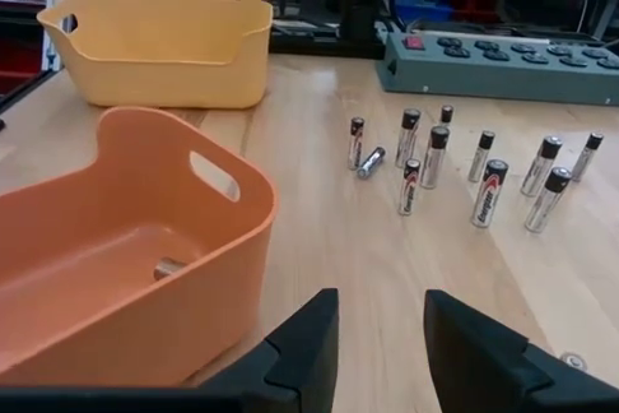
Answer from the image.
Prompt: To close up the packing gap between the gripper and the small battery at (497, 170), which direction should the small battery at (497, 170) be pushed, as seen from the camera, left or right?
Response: Left

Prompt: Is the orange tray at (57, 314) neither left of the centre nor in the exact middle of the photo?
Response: No

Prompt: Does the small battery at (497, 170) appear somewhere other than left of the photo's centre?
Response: Yes

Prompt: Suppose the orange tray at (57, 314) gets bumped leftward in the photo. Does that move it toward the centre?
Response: No

